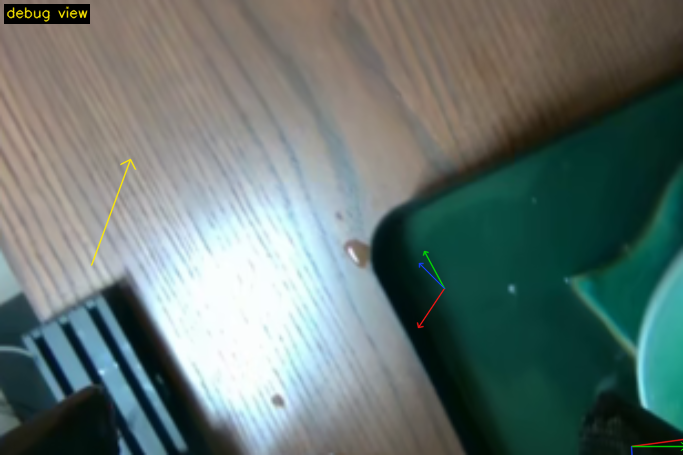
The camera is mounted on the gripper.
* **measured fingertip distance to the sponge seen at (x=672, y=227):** 240 millimetres
